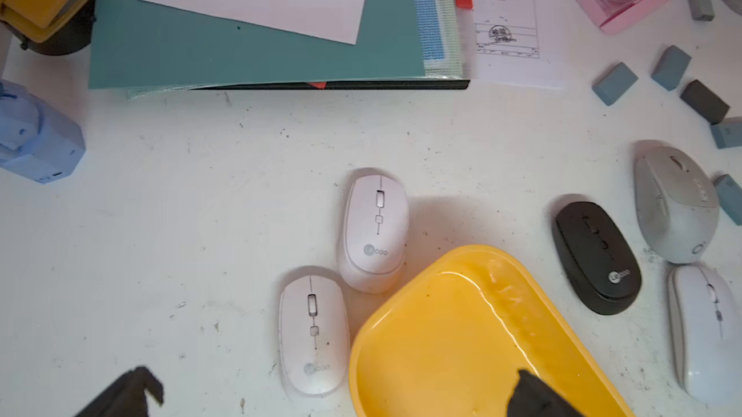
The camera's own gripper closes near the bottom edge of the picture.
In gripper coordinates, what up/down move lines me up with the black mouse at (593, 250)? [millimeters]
down 126

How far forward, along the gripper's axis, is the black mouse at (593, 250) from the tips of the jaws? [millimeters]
225

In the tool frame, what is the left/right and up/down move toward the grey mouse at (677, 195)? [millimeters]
right 336, down 90

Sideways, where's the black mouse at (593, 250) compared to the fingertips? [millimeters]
right 247

